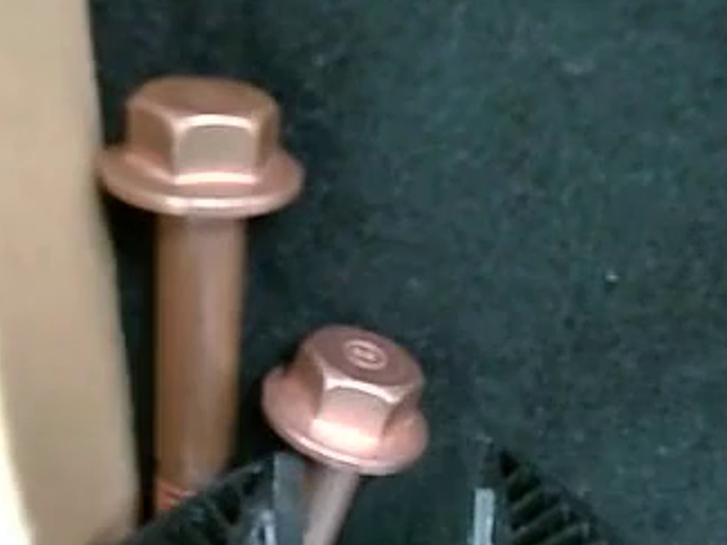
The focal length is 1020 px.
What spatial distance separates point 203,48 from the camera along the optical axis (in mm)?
121

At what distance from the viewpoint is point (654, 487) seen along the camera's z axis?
0.479 ft

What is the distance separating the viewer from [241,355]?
0.438ft

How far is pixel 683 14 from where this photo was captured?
0.121 meters

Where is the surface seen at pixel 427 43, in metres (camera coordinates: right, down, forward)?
(0.008, -0.027, 0.121)

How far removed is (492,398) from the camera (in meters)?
0.140

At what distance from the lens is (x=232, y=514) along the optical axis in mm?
109

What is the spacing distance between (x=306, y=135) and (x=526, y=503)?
0.051m

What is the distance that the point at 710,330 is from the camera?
137 mm

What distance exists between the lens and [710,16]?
0.121m

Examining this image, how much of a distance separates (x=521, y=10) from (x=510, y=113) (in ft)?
0.040

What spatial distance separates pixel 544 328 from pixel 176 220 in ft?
0.167

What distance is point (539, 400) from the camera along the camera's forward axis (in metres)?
0.140

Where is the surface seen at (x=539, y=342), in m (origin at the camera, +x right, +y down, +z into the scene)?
(0.024, 0.009, 0.137)

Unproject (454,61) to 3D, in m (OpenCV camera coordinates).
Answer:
(0.011, -0.025, 0.122)

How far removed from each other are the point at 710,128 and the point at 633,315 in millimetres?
26

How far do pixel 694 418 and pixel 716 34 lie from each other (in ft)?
0.173

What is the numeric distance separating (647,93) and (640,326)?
31mm
